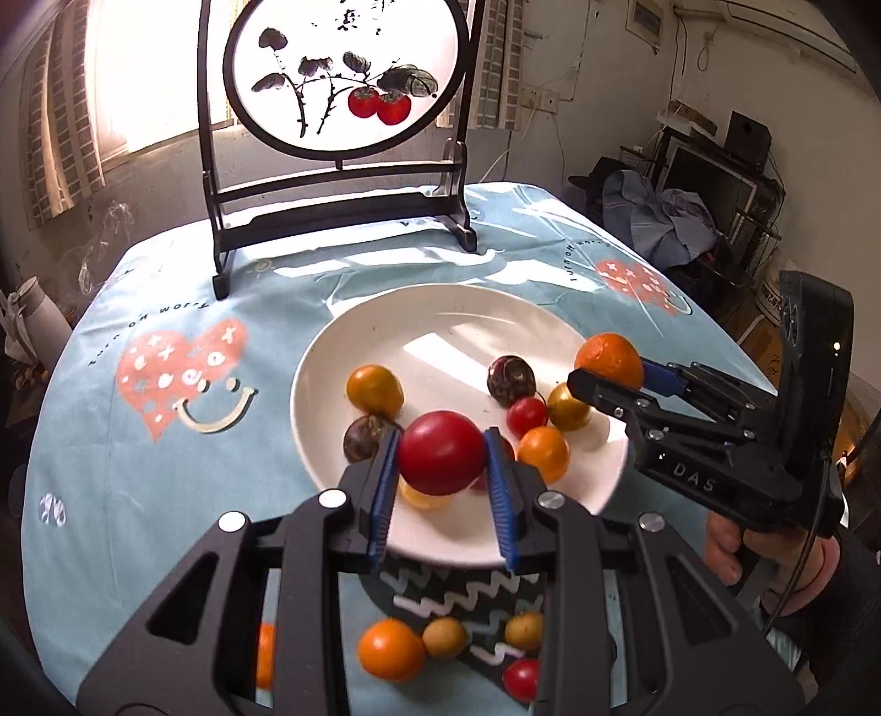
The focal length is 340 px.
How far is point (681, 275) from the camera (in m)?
0.840
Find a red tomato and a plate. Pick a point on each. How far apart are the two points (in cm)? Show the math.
Red tomato: pixel (441, 451), depth: about 10.3 cm
Plate: pixel (439, 336), depth: about 31.8 cm
Gap across the image: about 4.4 cm
Depth gap = 31.8 - 10.3 = 21.5 cm
Total distance = sqrt(gap across the image^2 + depth gap^2) = sqrt(4.4^2 + 21.5^2) = 21.9 cm
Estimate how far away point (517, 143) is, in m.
1.037
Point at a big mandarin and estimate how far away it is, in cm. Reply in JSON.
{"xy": [610, 356], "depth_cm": 17.4}
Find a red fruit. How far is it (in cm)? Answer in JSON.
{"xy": [396, 105], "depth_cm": 33.8}
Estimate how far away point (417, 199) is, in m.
0.461
